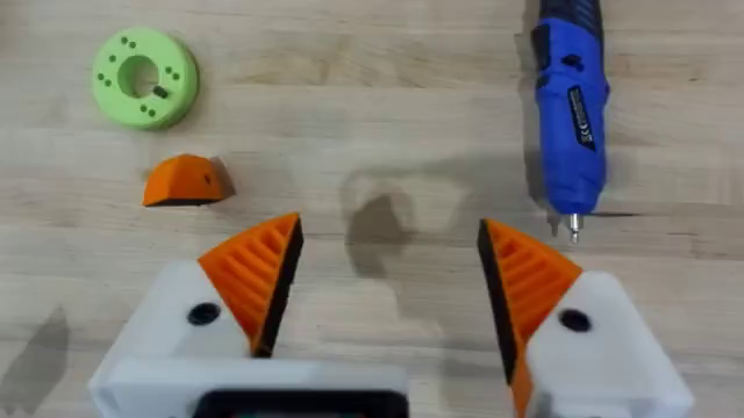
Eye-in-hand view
Operator: How wide is the small orange wedge at x=181, y=181, for grasping purposes?
Robot: approx. 4.1 centimetres
Operator: Report the depth value at the small orange wedge at x=181, y=181.
Robot: approx. 32.1 centimetres
Operator: What distance separates the blue screwdriver at x=571, y=99 from the camera?
Robot: approx. 32.3 centimetres
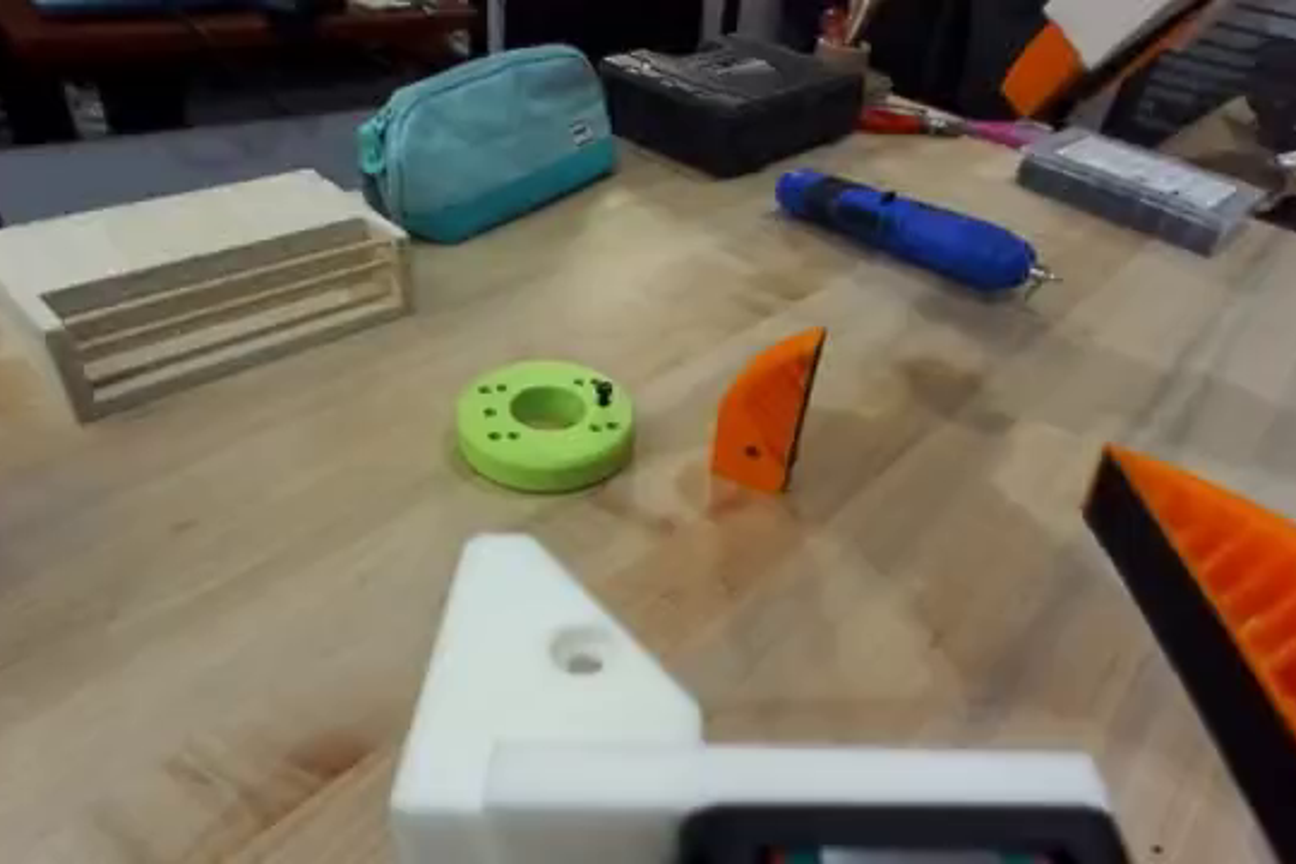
Operator: How wide is the wedge at x=769, y=411, for grasping purposes?
Robot: approx. 3.9 centimetres
Operator: Report the depth value at the wedge at x=769, y=411.
Robot: approx. 41.0 centimetres
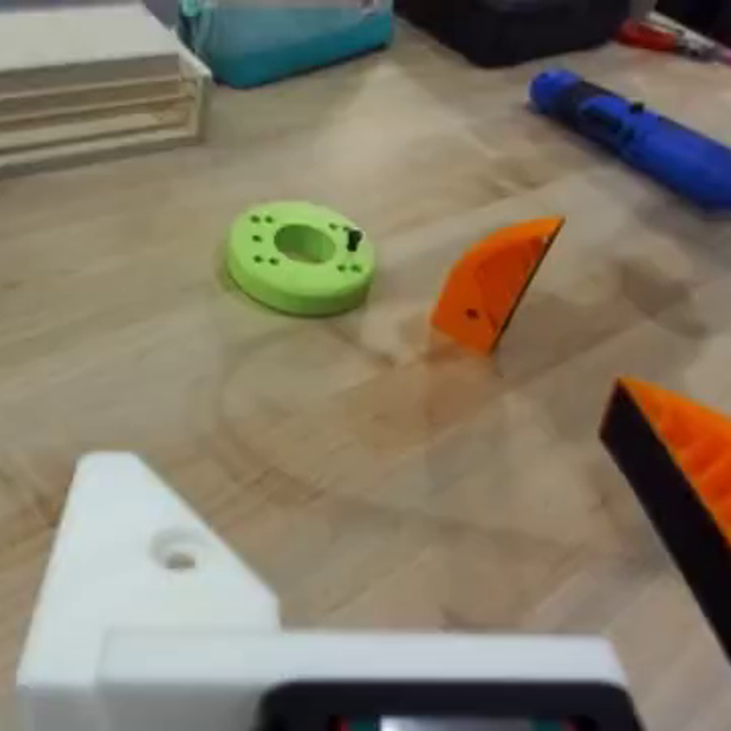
Operator: Report the depth value at the bare white holder at x=143, y=579.
Robot: approx. 10.4 centimetres
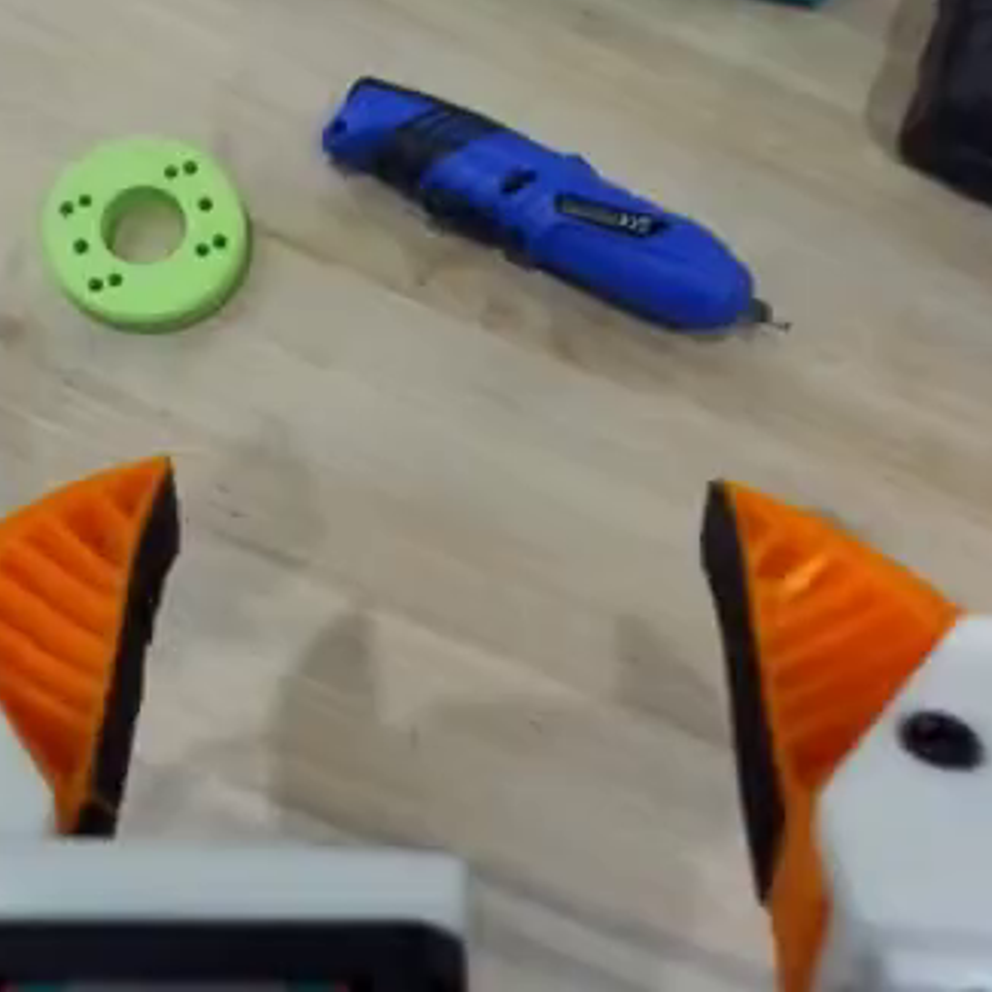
Operator: Report the depth value at the bright blue cylindrical screwdriver at x=543, y=199.
Robot: approx. 49.0 centimetres
